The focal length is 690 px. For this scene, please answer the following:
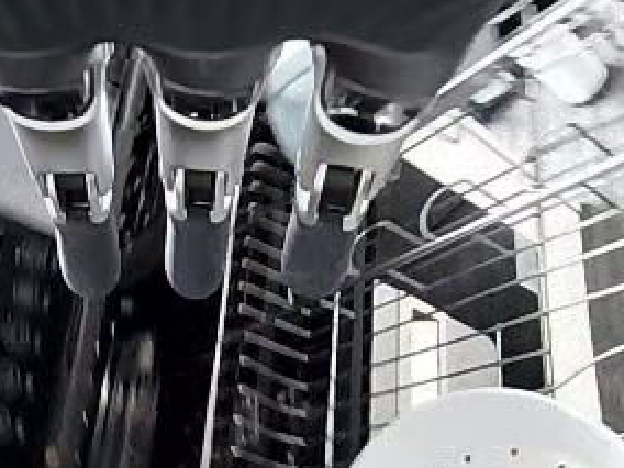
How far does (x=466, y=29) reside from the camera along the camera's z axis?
0.077 m

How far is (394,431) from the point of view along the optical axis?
0.368 m

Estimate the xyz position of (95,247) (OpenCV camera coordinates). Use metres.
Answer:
(-0.053, 0.003, 0.165)

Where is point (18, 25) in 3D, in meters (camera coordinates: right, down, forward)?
(-0.026, -0.018, 0.062)

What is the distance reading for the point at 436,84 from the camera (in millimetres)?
104

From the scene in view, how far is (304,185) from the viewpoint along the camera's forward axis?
0.467 feet

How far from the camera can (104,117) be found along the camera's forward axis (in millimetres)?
133

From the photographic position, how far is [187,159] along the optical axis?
0.140m

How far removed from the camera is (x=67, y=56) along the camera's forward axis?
8.4 centimetres

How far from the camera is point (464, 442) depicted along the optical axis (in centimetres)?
35.8

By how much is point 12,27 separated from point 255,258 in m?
0.441

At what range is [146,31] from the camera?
0.222 feet

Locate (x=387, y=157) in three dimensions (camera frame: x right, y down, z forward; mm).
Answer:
(13, -13, 131)
